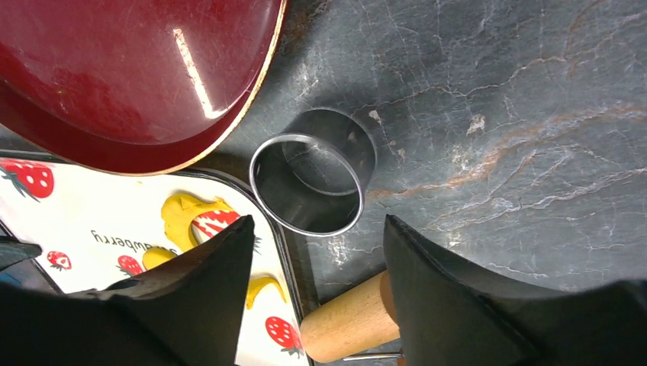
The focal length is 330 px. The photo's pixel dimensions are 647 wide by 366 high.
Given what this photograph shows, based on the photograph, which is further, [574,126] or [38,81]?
[38,81]

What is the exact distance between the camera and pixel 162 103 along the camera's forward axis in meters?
0.204

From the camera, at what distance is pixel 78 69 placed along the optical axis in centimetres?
21.0

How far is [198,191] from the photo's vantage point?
0.787 feet

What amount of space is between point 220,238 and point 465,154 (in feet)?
0.399

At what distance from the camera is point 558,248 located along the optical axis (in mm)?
175

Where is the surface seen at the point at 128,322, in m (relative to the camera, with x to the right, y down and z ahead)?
(-0.031, 0.022, 0.053)

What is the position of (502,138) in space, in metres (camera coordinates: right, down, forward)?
(0.084, -0.021, 0.152)

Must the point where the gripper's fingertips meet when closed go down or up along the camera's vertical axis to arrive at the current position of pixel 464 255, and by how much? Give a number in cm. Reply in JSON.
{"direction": "down", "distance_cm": 2.6}

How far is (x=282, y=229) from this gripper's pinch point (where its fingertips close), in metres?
0.088

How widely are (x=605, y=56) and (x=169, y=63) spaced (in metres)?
0.204

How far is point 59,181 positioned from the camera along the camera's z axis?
296 millimetres

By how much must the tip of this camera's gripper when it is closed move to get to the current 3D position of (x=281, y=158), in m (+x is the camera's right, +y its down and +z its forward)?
(-0.022, -0.033, 0.045)

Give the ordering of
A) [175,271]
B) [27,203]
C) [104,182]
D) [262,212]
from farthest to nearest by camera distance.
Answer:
[27,203], [104,182], [262,212], [175,271]

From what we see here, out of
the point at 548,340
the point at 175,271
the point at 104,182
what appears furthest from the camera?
the point at 104,182

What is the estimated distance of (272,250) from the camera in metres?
0.251

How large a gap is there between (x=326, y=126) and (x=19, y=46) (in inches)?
8.60

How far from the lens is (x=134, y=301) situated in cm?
5.4

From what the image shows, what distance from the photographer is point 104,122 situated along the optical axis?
23.0 cm

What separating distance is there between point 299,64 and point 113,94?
0.134 metres

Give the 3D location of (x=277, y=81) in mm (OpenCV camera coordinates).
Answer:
(-24, -54, 174)

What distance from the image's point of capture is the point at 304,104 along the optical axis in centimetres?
17.6

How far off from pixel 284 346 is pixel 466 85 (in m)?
0.296

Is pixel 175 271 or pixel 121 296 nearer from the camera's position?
pixel 121 296

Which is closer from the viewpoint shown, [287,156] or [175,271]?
[175,271]

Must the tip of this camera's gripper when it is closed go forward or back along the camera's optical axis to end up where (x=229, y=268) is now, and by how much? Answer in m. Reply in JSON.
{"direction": "back", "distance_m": 0.042}

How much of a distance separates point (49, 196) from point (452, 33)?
0.373m
